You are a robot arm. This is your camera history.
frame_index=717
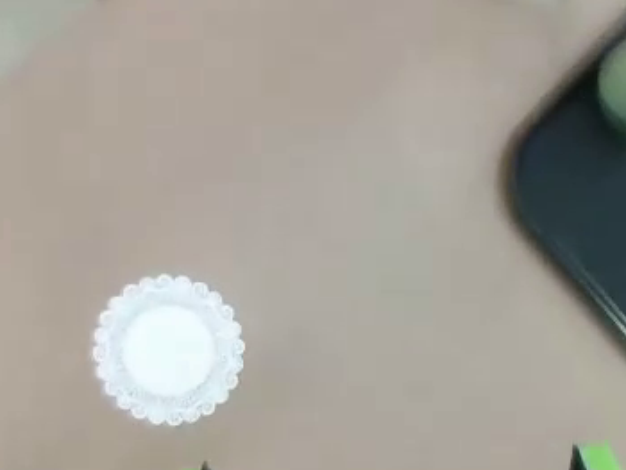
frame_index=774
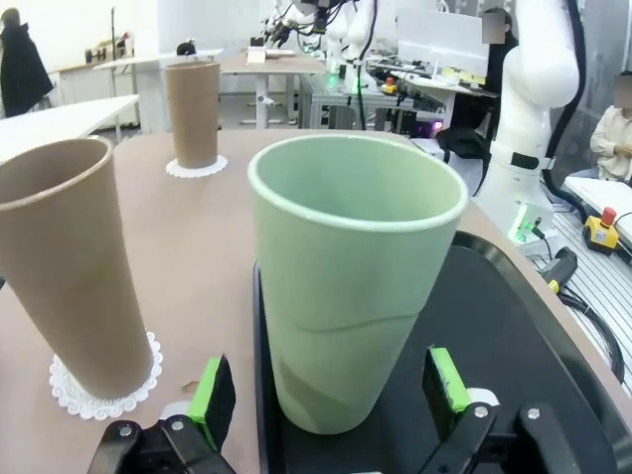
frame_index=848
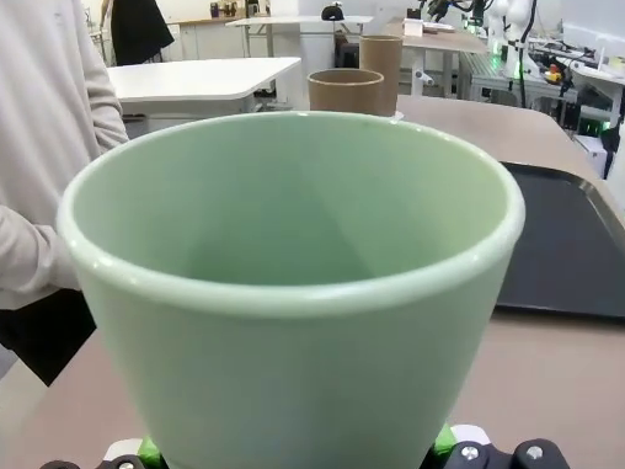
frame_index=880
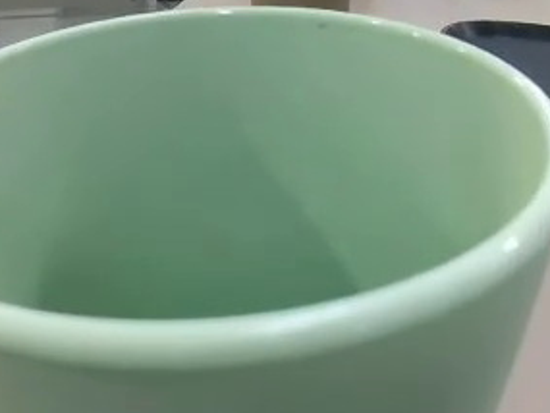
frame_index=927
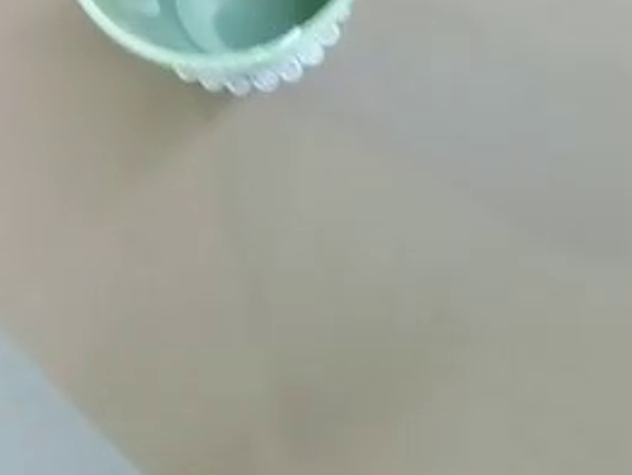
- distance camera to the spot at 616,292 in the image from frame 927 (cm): 39.9
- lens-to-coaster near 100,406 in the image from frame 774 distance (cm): 19.8
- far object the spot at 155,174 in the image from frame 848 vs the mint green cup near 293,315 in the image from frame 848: spot at 155,174 in the image from frame 848
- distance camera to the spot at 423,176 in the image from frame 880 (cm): 10.9
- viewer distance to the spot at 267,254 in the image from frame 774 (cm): 13.2
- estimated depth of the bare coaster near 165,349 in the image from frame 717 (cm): 41.1
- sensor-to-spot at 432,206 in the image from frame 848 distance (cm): 10.2
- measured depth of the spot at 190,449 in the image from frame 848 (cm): 7.1
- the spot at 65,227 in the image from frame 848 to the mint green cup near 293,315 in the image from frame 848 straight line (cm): 4.1
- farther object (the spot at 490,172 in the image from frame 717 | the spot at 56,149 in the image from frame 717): spot at 490,172 in the image from frame 717
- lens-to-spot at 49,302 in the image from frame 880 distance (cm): 11.5
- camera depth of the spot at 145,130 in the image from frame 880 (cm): 11.7
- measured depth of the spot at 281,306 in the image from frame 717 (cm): 42.8
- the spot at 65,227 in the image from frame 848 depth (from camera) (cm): 6.4
